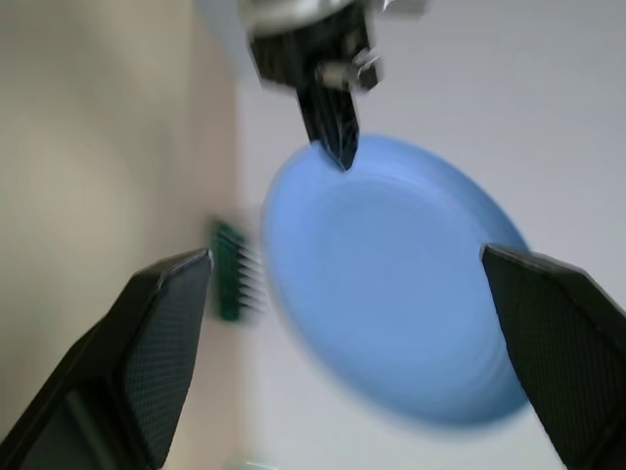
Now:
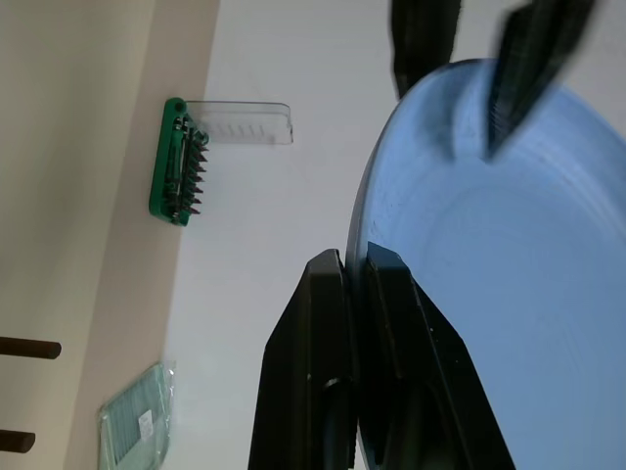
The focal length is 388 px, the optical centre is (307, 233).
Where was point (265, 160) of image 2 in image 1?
hidden
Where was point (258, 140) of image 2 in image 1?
hidden
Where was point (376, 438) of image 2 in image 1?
on the gripper
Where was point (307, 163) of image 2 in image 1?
hidden
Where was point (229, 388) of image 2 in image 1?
out of view
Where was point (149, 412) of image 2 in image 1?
out of view
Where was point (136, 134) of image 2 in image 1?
hidden
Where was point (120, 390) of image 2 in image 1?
out of view
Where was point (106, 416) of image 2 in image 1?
out of view
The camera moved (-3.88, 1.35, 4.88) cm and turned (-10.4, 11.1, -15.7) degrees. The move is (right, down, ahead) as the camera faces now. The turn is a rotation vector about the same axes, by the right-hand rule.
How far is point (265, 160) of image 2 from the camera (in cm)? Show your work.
In image 1: hidden, so can't triangulate
Depth ~ 59.7 cm
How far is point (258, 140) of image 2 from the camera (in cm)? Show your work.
In image 1: hidden, so can't triangulate
Depth ~ 57.7 cm
